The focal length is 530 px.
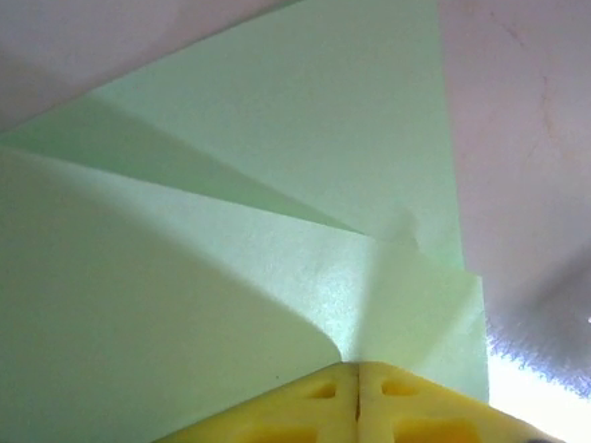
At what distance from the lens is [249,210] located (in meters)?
0.069

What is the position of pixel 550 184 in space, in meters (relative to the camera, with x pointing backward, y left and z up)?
(-0.118, -0.060, 0.009)

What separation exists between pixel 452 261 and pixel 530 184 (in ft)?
0.090

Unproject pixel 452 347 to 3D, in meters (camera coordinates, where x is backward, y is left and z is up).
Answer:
(-0.114, -0.035, -0.028)

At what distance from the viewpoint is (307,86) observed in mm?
67

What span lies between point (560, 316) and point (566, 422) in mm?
68

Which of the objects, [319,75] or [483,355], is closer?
[319,75]

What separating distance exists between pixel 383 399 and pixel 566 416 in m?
0.152

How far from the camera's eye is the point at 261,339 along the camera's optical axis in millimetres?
78

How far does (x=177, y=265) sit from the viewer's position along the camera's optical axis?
65 mm

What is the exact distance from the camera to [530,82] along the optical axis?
0.098 m

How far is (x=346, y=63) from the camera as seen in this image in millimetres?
69

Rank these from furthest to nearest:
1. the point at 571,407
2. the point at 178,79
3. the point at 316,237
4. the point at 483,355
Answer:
the point at 571,407 → the point at 483,355 → the point at 316,237 → the point at 178,79

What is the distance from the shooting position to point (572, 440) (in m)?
0.209

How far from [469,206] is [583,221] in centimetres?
5.9

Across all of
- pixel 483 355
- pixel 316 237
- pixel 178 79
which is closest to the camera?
pixel 178 79

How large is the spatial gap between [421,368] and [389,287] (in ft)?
0.090

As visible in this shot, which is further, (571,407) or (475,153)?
(571,407)

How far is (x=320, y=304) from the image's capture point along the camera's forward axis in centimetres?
8.3

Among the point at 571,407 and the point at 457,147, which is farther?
the point at 571,407

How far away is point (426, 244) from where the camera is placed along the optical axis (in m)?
0.095

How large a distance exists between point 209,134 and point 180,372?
3.2 centimetres

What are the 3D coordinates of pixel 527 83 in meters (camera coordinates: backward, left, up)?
(-0.097, -0.045, 0.027)
